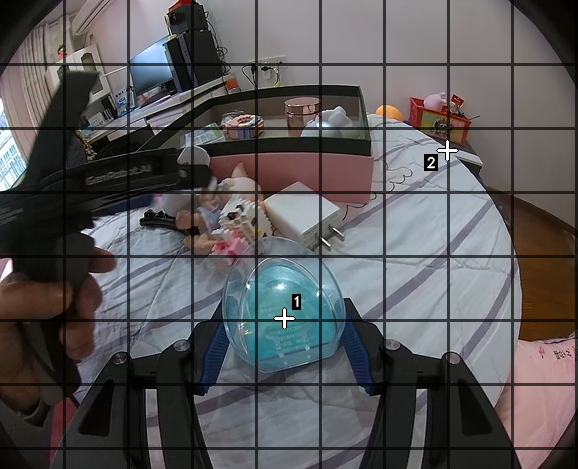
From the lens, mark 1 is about 9.4 centimeters away.
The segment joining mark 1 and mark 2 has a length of 31.3 centimeters.
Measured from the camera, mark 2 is 22.9 centimeters away.
